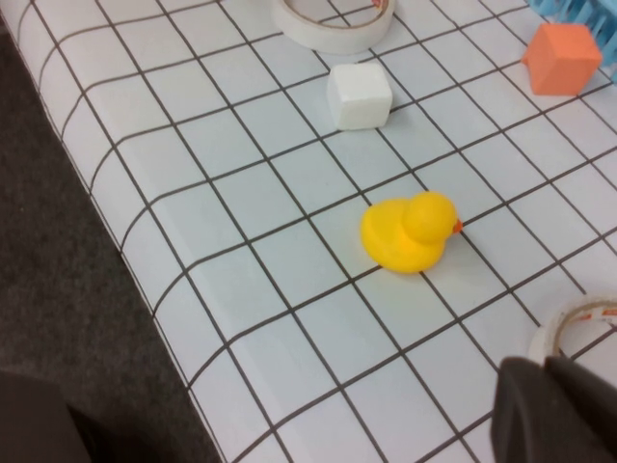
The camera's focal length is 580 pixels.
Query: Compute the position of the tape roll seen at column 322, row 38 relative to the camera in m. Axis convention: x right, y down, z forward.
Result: [0.016, -0.145, 0.425]
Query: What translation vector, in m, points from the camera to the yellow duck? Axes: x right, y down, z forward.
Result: [0.058, -0.003, 0.328]
